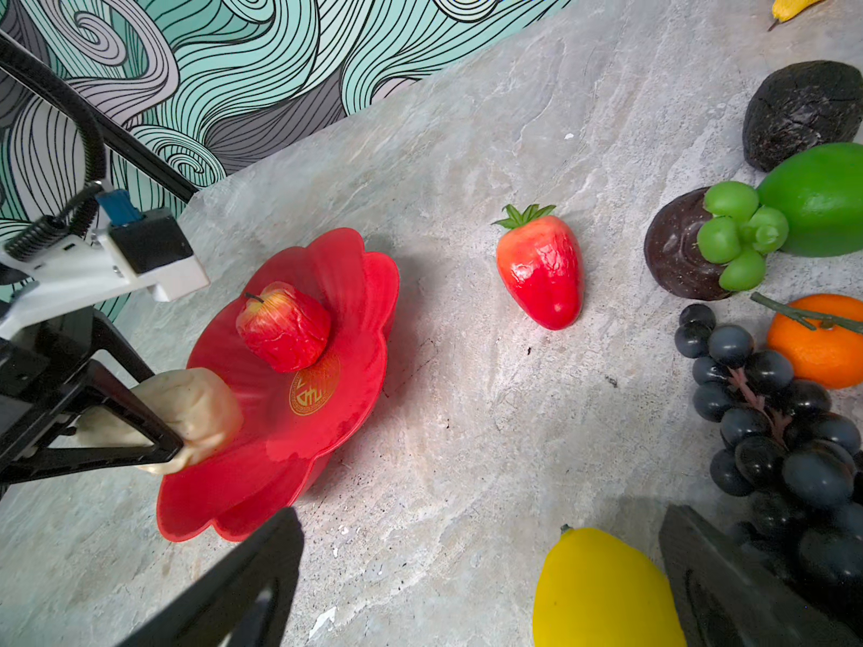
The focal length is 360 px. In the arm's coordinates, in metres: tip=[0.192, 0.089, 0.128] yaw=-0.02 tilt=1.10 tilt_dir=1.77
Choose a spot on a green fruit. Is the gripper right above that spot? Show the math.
Green fruit: at (845, 192)
Spot straight below the gripper: (556, 547)
Error right in the image ≈ 0.161 m
Error up in the image ≈ 0.134 m
Image right, in the arm's axes = (cos(yaw), sin(yaw)) = (cos(-0.02), sin(-0.02)) = (1.000, -0.020)
Image up, in the arm's axes = (-sin(yaw), cos(yaw)) = (0.020, 1.000)
Move = error right * image right + error up * image up = 0.161 * (1.000, -0.020) + 0.134 * (0.020, 1.000) = (0.164, 0.131) m
Target = tip + move = (0.192, 0.089) + (0.164, 0.131) = (0.356, 0.220) m
Distance to move = sqrt(0.164^2 + 0.131^2) = 0.210 m
Lined up (within 0.02 m)? 0.210 >= 0.02, so no
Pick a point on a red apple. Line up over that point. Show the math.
Red apple: at (284, 322)
Spot straight below the gripper: (556, 547)
Error right in the image ≈ -0.208 m
Error up in the image ≈ 0.158 m
Image right, in the arm's axes = (cos(yaw), sin(yaw)) = (cos(-0.02), sin(-0.02)) = (1.000, -0.020)
Image up, in the arm's axes = (-sin(yaw), cos(yaw)) = (0.020, 1.000)
Move = error right * image right + error up * image up = -0.208 * (1.000, -0.020) + 0.158 * (0.020, 1.000) = (-0.205, 0.162) m
Target = tip + move = (0.192, 0.089) + (-0.205, 0.162) = (-0.013, 0.251) m
Distance to move = sqrt((-0.205)^2 + 0.162^2) = 0.261 m
Lined up already (within 0.02 m)? 0.261 >= 0.02, so no
